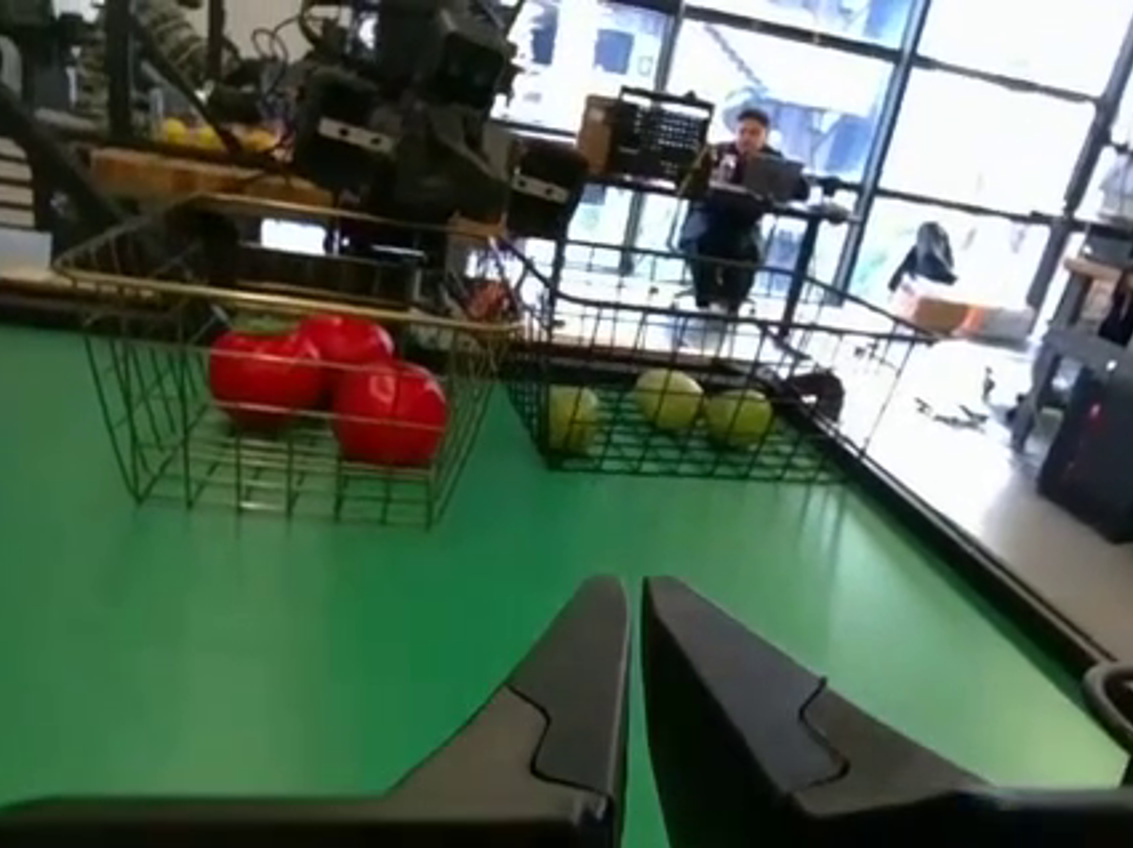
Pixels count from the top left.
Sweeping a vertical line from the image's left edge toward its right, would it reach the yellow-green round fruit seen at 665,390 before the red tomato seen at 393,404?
no

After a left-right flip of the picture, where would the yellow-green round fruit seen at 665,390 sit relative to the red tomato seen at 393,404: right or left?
left

